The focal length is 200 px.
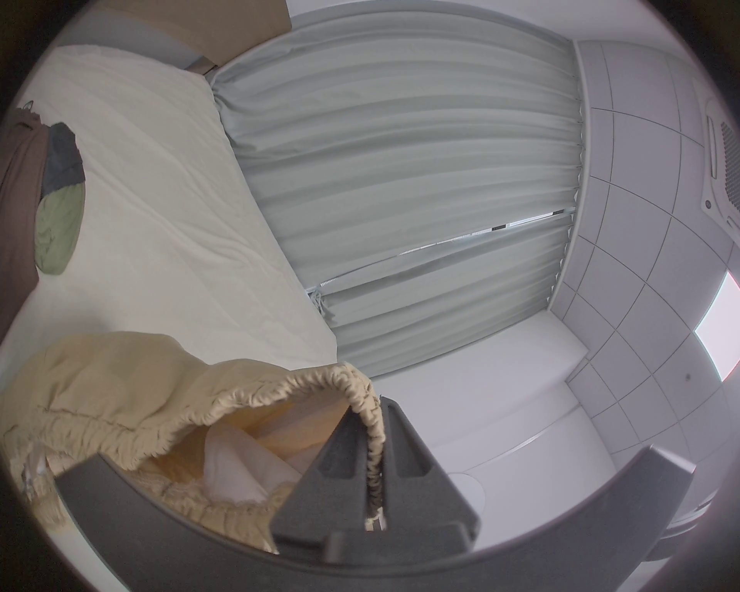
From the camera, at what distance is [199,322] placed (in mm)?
404

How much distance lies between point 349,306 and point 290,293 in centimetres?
52.6

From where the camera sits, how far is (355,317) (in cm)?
158.1

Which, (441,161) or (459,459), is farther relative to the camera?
(459,459)

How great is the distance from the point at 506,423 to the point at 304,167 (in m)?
3.075

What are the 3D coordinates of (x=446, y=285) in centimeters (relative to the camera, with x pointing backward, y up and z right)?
(-150.7, 9.0, 60.0)

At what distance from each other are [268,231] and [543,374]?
2837 millimetres

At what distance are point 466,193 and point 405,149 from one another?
0.496m

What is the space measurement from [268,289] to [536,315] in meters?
2.939

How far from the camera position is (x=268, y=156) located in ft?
2.763

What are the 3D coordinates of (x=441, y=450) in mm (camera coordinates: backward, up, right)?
(-1823, -1727, 803)

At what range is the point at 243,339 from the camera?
21.96 inches

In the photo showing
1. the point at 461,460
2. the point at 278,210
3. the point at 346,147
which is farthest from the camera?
the point at 461,460

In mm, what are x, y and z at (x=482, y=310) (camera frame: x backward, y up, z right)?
(-1793, -133, 1106)

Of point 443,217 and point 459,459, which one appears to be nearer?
point 443,217

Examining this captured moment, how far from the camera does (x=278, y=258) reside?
1.055 meters

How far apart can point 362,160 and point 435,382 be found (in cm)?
207.7

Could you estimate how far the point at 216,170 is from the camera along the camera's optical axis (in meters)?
0.591

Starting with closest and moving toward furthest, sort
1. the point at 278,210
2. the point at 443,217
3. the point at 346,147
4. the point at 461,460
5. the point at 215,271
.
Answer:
the point at 215,271, the point at 346,147, the point at 278,210, the point at 443,217, the point at 461,460

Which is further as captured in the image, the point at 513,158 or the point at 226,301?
the point at 513,158

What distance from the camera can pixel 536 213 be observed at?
128.3 cm

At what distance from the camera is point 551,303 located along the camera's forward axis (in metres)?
2.041

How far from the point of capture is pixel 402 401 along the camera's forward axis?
192.0cm
